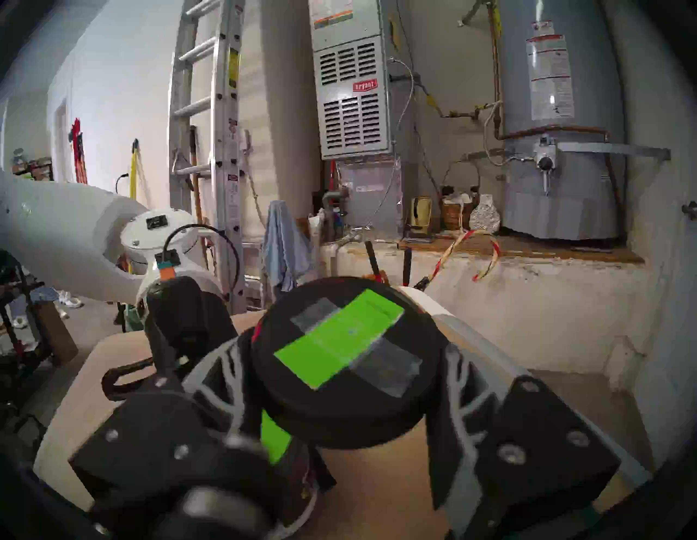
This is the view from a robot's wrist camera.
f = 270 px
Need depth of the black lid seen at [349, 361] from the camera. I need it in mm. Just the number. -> 86
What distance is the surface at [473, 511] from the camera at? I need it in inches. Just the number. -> 1.8
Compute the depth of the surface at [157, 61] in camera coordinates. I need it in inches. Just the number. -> 59.6
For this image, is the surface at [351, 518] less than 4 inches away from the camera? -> No.
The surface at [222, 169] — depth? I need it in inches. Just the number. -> 44.7
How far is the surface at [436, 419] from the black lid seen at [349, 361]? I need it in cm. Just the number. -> 3.2
